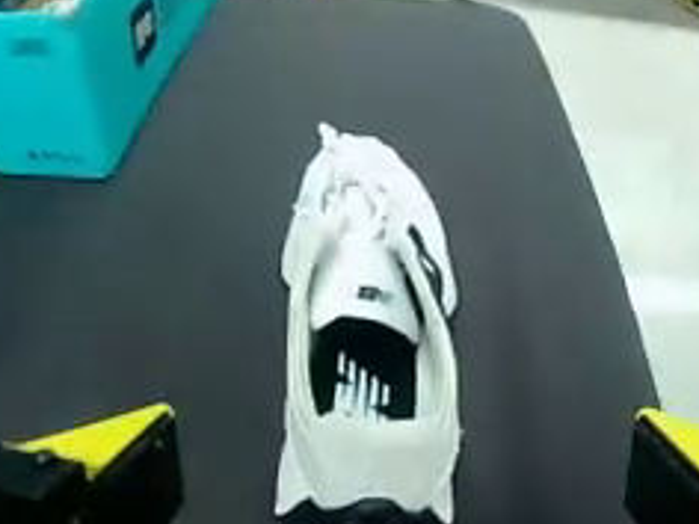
From the camera's angle, does the black insole head right if it's pushed away from the teal shoebox? yes
After the shoe and the teal shoebox trade places, the teal shoebox ends up on which side of where it started in the image, left or right? right
